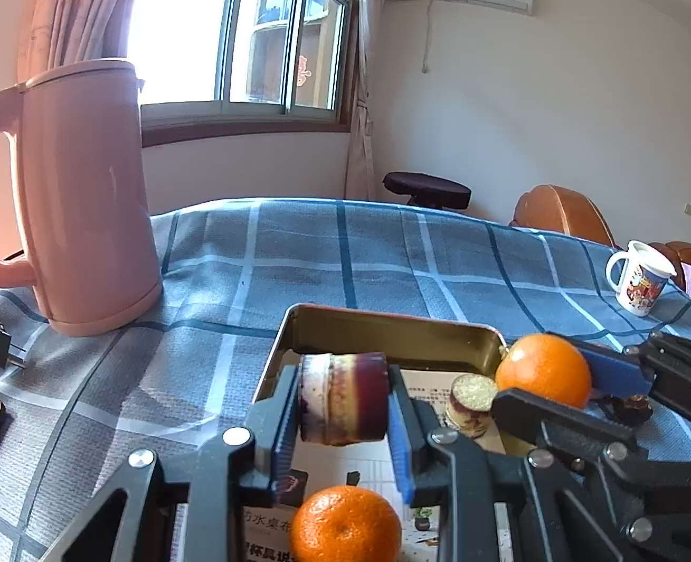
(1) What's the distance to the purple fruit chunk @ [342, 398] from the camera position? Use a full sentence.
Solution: The purple fruit chunk @ [342, 398] appears at a camera distance of 9.8 centimetres.
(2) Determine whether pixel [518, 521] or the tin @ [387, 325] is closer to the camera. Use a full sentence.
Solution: The nearer to the camera, of pixel [518, 521] and the tin @ [387, 325], is pixel [518, 521].
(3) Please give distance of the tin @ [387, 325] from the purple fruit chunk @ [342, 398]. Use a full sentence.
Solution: The Euclidean distance from the tin @ [387, 325] to the purple fruit chunk @ [342, 398] measures 12.4 centimetres.
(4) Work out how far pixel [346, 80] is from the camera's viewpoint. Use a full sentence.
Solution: By my estimate, pixel [346, 80] is 199.0 centimetres from the camera.
